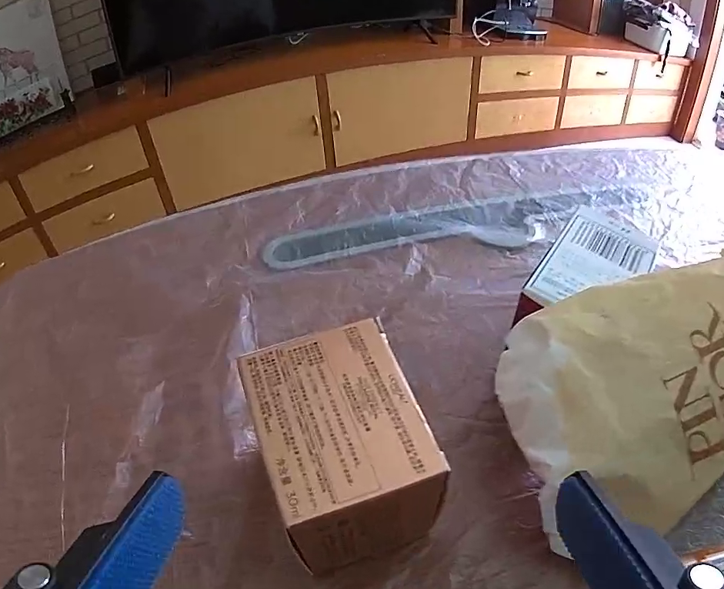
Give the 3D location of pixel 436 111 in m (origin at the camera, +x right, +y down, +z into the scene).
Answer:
(0.270, -0.682, 1.649)

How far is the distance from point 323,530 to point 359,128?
1617 mm

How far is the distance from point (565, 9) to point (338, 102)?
1.450 m

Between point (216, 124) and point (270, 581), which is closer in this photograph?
point (270, 581)

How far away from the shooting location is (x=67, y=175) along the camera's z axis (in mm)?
1262

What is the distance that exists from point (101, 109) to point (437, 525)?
1.632 m

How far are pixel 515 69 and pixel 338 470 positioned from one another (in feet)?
6.153

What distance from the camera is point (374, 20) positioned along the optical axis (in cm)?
152.5

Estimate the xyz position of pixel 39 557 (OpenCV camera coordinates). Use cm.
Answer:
(-13.1, 10.0, 13.5)

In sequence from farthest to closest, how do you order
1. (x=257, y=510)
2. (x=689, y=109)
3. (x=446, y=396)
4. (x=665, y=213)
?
(x=689, y=109)
(x=665, y=213)
(x=446, y=396)
(x=257, y=510)

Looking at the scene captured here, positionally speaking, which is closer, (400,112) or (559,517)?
(559,517)

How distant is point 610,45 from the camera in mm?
1752

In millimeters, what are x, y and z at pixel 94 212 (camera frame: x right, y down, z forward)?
(-881, -295, 1381)

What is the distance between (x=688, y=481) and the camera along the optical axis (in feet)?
0.373

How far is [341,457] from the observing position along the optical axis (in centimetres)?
11.3

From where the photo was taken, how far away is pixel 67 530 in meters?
0.145

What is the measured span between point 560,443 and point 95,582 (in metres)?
0.130

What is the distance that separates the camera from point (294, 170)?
5.257ft

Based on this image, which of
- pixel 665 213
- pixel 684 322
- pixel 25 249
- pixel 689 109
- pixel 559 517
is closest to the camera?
pixel 559 517

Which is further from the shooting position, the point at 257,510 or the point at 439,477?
the point at 257,510

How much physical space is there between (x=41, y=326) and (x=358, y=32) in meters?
1.742

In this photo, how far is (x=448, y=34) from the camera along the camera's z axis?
162.5 centimetres

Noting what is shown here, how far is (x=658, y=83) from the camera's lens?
6.204 feet
